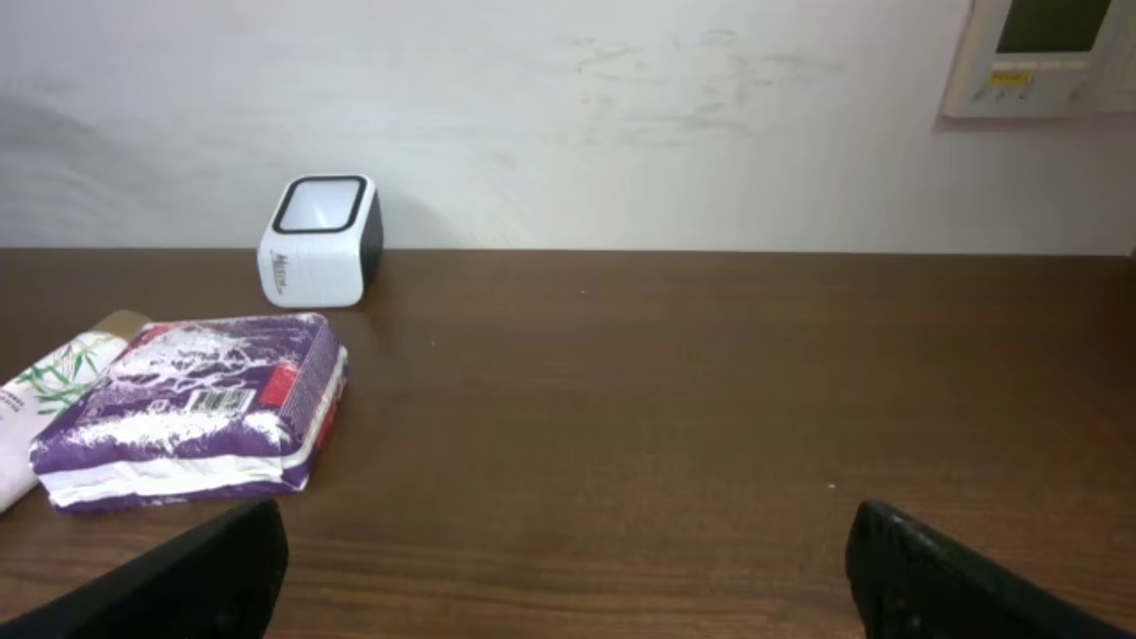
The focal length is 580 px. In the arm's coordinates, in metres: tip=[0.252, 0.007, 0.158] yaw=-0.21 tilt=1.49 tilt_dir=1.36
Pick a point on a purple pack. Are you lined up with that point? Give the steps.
Purple pack: at (199, 423)
Going straight down, the gripper lands: below the image
Error right in the image ≈ -0.193 m
Error up in the image ≈ 0.166 m
Image right, in the arm's axes = (cos(yaw), sin(yaw)) = (cos(-0.21), sin(-0.21)) = (0.978, -0.208)
Image up, in the arm's axes = (-sin(yaw), cos(yaw)) = (0.208, 0.978)
Move = error right × image right + error up × image up = -0.193 × (0.978, -0.208) + 0.166 × (0.208, 0.978) = (-0.154, 0.202) m
Goal = tip + move = (0.252, 0.007) + (-0.154, 0.202) = (0.098, 0.209) m
Length of the move = √((-0.154)² + 0.202²) = 0.254 m
Lined up (within 0.02 m)? 0.254 ≥ 0.02, so no
